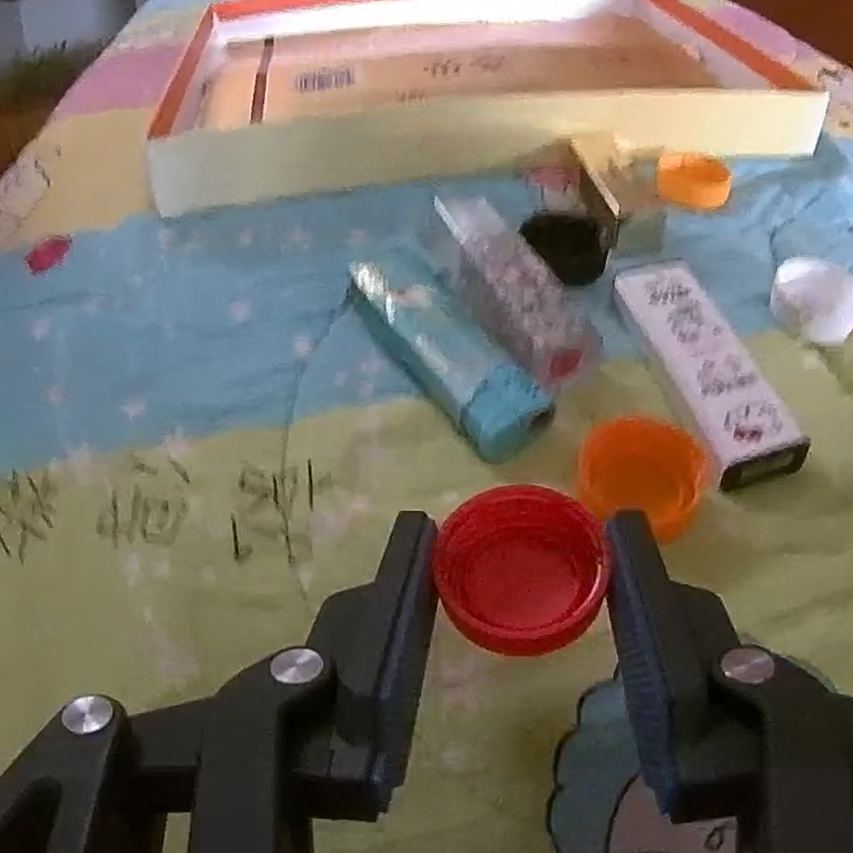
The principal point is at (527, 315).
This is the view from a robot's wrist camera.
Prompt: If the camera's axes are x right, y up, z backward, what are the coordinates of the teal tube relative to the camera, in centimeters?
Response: (-2.1, -0.5, -18.2)

